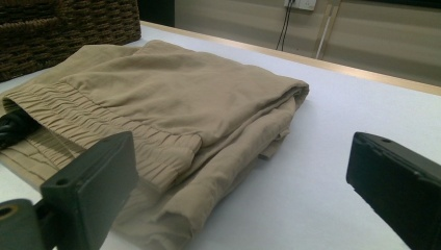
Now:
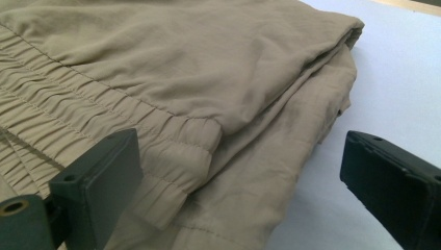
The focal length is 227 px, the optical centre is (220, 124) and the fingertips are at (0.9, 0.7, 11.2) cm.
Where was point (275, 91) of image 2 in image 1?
[236, 121]
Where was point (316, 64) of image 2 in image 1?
[267, 107]
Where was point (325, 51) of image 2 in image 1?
[272, 100]
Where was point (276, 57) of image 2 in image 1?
[241, 104]
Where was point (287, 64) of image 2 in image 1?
[245, 106]
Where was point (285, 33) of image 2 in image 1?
[251, 90]
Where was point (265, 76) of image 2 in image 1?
[232, 115]
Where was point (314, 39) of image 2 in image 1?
[268, 93]
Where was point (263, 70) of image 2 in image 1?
[232, 111]
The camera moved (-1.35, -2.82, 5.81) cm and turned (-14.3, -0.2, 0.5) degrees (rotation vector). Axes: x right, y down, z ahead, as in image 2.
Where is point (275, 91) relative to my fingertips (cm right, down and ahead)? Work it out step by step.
In image 1: (236, 121)
Lens distortion: small
Without the rotation = (236, 121) rotated by (14.3, 0.2, -0.5) degrees = (237, 63)
Shift in x = 237 - 275 = -38 px
Pixels from centre = 237 - 220 = 17 px
Depth = (focal length × move right - pixels from centre × move ahead) / shift = (227 × (-1.35) - 17 × 5.81) / (-38) = (-306.45 - 98.77) / (-38) = -405.22 / (-38) = 10.7 cm
Right of the camera = (x - centre x) × depth / focal length = (275 - 220) × 10.7 / 227 = 2.6 cm
Down from the camera = (y - centre y) × depth / focal length = (91 - 124) × 10.7 / 227 = -1.6 cm
Offset = (right, down, depth) - fingertips = (2.6, -1.6, 10.7) - (0.9, 0.7, 11.2) = (1.7, -2.3, -0.5) cm
Would closing now pinch that exact spot? no
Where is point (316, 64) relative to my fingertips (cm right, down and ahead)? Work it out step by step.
In image 1: (267, 107)
Lens distortion: small
Without the rotation = (267, 107) rotated by (14.3, 0.2, -0.5) degrees = (270, 47)
Shift in x = 270 - 316 = -46 px
Pixels from centre = 270 - 220 = 50 px
Depth = (focal length × move right - pixels from centre × move ahead) / shift = (227 × (-1.35) - 50 × 5.81) / (-46) = (-306.45 - 290.5) / (-46) = -596.95 / (-46) = 13.0 cm
Right of the camera = (x - centre x) × depth / focal length = (316 - 220) × 13.0 / 227 = 5.5 cm
Down from the camera = (y - centre y) × depth / focal length = (64 - 124) × 13.0 / 227 = -3.4 cm
Offset = (right, down, depth) - fingertips = (5.5, -3.4, 13.0) - (0.9, 0.7, 11.2) = (4.6, -4.1, 1.8) cm
Would closing now pinch that exact spot? no
